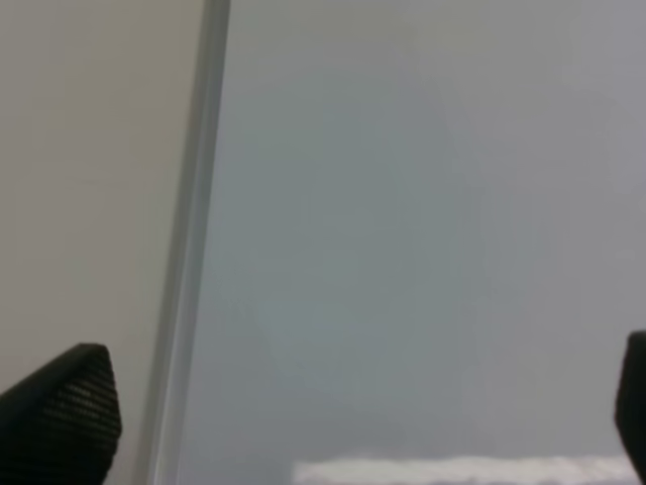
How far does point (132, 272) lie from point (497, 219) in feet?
0.777

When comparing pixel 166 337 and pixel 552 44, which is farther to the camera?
pixel 552 44

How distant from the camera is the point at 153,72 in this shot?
0.491 m

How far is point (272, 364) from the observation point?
0.348 m

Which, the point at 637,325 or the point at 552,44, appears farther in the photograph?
the point at 552,44

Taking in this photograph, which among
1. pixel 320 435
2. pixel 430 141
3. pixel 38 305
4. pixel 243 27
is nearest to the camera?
pixel 320 435

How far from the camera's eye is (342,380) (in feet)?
1.121

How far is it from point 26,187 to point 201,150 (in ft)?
0.393

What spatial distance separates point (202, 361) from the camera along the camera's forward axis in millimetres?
349

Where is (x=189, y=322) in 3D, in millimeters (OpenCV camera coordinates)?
(-79, 50, 365)

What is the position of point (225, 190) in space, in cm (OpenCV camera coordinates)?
(-6.6, -3.3, 42.3)

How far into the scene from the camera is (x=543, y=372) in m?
0.344

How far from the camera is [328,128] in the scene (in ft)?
1.472

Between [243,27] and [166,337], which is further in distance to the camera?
[243,27]

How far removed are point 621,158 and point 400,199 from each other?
15.8cm

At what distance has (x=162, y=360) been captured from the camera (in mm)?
350

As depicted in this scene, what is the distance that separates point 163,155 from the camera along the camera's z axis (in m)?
0.444

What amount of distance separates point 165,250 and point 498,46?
0.300 metres

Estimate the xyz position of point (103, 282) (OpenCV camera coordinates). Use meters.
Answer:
(-0.135, 0.027, 0.382)

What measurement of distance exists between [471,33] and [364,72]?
9.5cm

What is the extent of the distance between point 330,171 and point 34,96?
0.230 m

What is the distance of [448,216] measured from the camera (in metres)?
0.407

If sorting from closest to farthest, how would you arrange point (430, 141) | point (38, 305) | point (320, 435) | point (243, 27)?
point (320, 435) → point (38, 305) → point (430, 141) → point (243, 27)
